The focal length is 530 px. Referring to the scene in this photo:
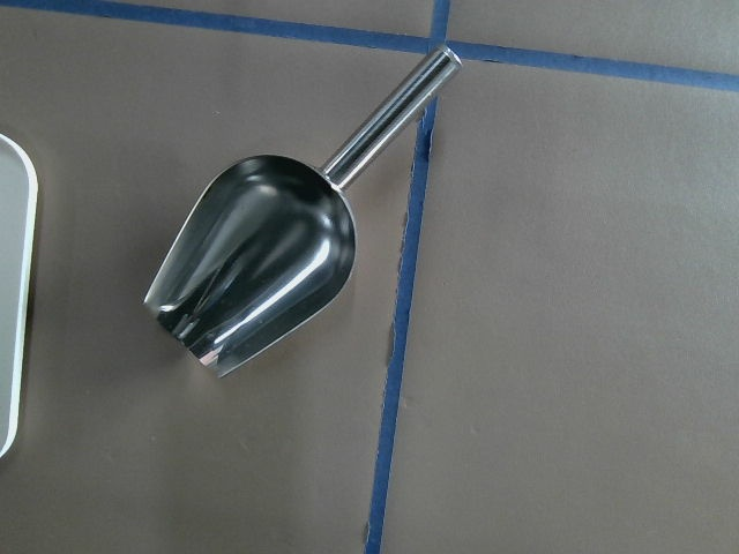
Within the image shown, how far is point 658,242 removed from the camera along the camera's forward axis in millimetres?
344

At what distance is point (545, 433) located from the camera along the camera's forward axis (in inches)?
13.92

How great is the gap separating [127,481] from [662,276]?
37.9 cm

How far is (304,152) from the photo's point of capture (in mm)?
344

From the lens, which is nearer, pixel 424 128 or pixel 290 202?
pixel 290 202

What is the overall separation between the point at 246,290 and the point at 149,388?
102 millimetres

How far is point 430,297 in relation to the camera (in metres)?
0.349

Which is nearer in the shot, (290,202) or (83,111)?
(290,202)

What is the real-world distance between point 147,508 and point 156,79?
11.20 inches

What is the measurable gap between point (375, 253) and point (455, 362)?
89 mm

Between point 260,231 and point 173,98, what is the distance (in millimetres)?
109

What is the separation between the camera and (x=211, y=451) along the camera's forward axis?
0.357m

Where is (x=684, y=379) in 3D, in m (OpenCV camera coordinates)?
(0.206, 0.068, 0.350)

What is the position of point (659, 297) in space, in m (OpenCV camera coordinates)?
(0.188, 0.014, 0.347)

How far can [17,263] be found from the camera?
34.6 centimetres

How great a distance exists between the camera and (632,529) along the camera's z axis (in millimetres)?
357

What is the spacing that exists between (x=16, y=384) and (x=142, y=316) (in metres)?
0.094

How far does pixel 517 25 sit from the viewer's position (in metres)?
0.336

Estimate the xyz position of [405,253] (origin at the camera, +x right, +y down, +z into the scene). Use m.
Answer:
(0.023, -0.014, 0.347)

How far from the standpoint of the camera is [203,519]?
0.360 metres
